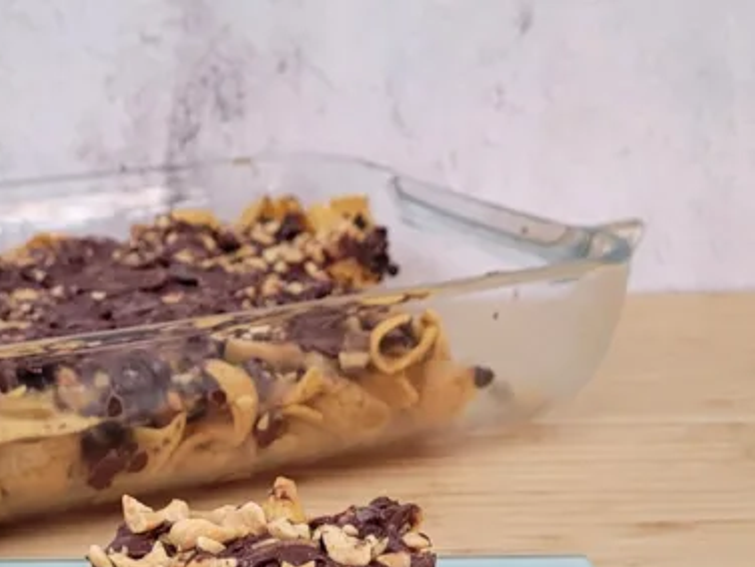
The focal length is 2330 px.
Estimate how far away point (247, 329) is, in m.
0.432
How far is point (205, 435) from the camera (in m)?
0.432
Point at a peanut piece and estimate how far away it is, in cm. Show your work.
Pixel: (151, 515)
Opposite edges: (123, 515), (187, 513)
Size in the image = sqrt((187 - 123)^2 + (515 - 513)^2) = 64 px
Physical size ≈ 1.0 cm
Distance from the camera = focal length * physical size / size in the image = 2330 * 1.0 / 64 = 36.4 cm
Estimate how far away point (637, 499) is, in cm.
45.0
